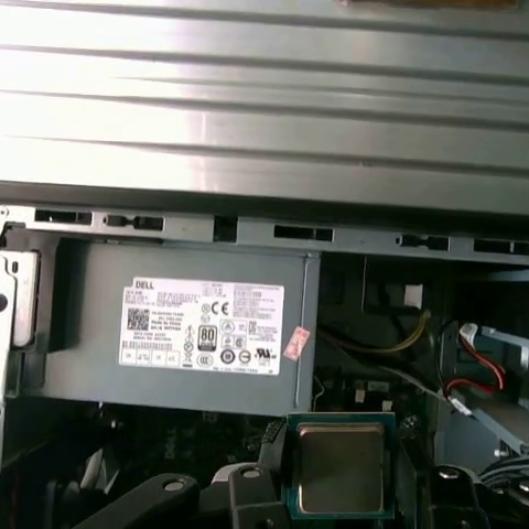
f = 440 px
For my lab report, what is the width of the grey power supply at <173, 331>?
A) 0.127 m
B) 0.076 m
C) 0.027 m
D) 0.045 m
B)
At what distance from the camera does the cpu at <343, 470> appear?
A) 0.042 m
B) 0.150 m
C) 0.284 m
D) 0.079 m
B)
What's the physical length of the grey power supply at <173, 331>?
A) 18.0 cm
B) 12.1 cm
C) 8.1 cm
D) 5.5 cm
B)
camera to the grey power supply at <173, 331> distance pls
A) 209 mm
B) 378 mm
A)
